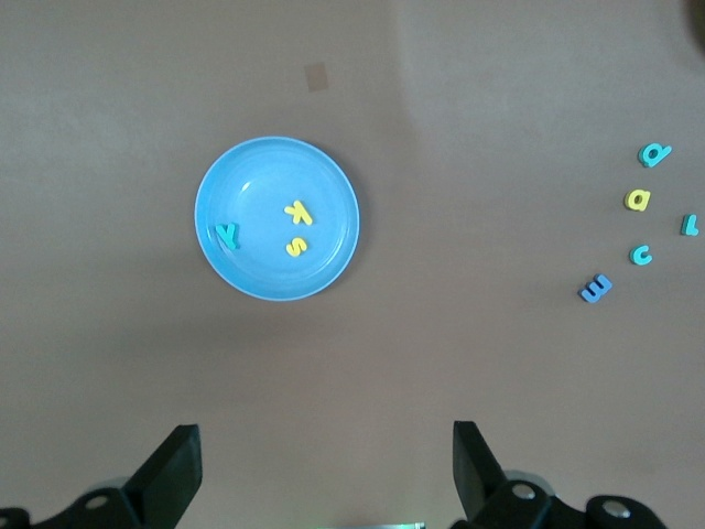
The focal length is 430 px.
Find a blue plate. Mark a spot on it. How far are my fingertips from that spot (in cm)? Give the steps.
Where the fingertips would meet: pixel (329, 430), depth ≈ 16.4 cm
Blue plate: pixel (278, 212), depth ≈ 52.9 cm
Forward = object depth - fingertip depth = 52.9 - 16.4 = 36.5 cm
Right of the fingertips ≈ -8.6 cm
Down from the fingertips ≈ -13.3 cm
Distance = √(forward² + right² + down²) = √(36.5² + (-8.6)² + (-13.3)²) = 39.8 cm
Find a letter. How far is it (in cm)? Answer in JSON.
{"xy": [637, 198], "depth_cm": 53.1}
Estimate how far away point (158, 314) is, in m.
0.566
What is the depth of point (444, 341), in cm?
57.5
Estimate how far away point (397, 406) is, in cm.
59.8
